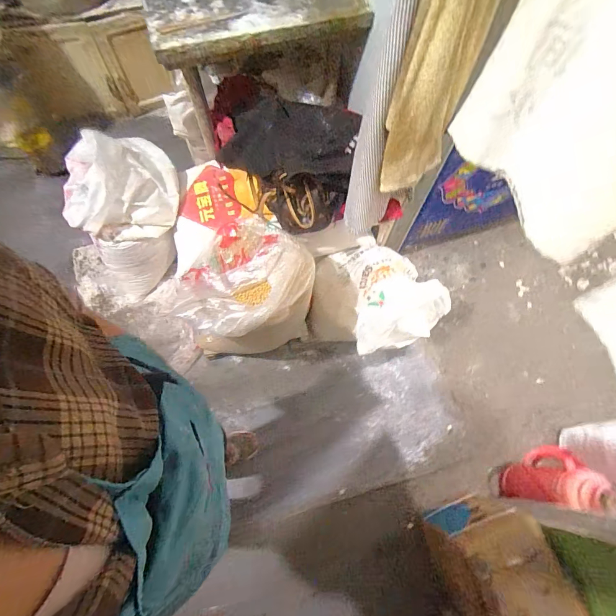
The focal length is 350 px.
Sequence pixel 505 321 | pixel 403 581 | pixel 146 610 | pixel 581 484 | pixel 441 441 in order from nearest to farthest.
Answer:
pixel 146 610, pixel 581 484, pixel 403 581, pixel 441 441, pixel 505 321

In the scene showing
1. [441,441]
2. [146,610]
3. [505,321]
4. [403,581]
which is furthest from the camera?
[505,321]

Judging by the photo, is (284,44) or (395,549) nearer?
(284,44)

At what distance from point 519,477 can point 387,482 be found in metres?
0.425

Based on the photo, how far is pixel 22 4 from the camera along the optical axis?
4.169ft

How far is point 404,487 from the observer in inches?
46.05

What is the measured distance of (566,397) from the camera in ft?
4.313

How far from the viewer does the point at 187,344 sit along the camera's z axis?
132.1cm

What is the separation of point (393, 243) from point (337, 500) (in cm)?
93.6

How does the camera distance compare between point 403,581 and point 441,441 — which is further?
point 441,441

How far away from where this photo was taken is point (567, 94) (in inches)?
23.05

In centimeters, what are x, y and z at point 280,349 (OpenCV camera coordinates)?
(-10.7, 16.2, 134.6)

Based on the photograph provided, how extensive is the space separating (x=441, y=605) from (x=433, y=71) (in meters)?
1.343

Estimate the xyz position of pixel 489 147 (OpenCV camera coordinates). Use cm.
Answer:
(38.1, -33.7, 73.2)

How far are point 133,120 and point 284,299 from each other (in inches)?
58.96

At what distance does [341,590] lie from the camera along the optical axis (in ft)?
3.578

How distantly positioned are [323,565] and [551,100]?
4.409 feet

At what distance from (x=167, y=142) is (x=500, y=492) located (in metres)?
2.113

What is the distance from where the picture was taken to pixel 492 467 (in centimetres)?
121.0

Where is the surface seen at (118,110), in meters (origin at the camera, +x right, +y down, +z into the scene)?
(-0.916, -0.958, 1.690)

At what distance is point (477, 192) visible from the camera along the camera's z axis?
4.048 feet

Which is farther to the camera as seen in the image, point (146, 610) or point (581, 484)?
point (581, 484)

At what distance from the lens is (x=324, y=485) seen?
118.6 centimetres
